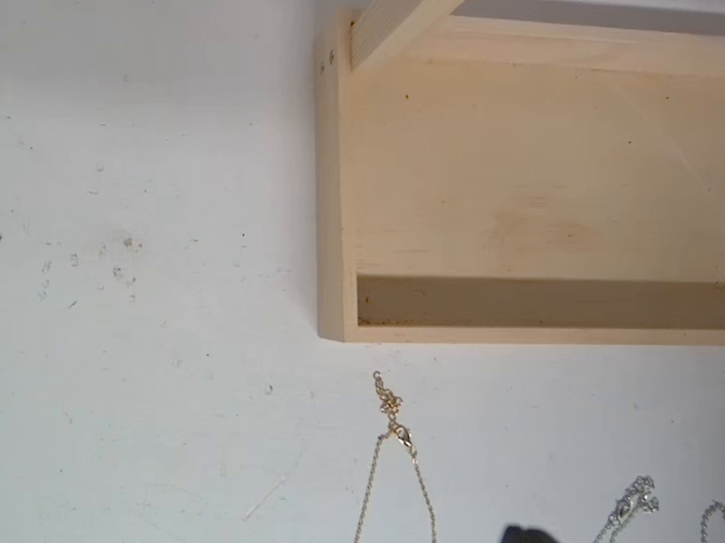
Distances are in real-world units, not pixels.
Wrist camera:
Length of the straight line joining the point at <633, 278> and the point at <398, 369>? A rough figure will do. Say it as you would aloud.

Fourteen centimetres.

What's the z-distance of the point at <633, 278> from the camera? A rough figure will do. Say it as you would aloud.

Thirty-nine centimetres.

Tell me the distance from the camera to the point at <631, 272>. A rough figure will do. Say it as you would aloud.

Thirty-nine centimetres.

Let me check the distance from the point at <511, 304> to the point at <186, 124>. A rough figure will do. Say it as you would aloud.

Nineteen centimetres.

